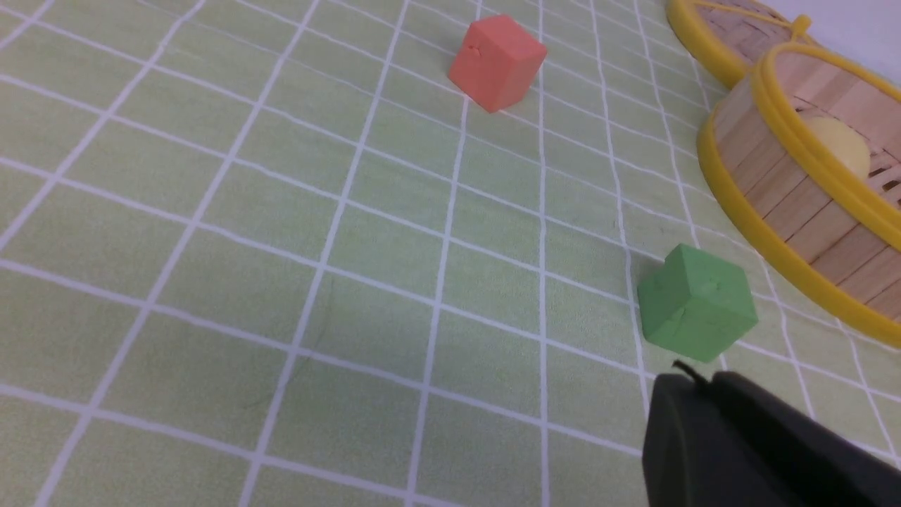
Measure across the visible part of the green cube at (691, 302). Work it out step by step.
Actual size ≈ 5.4 cm
Edges: (641, 281), (751, 327)
Size in pixels = sqrt((751 - 641)^2 + (327 - 281)^2) = 119 px
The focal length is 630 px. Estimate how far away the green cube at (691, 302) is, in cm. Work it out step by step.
Depth = focal length * actual size / size in pixels = 630 * 5.4 / 119 = 28.6 cm
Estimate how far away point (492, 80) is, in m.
0.356
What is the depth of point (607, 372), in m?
0.272
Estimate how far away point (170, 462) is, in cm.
18.0
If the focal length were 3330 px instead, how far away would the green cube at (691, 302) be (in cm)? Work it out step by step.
Depth = focal length * actual size / size in pixels = 3330 * 5.4 / 119 = 151.1 cm
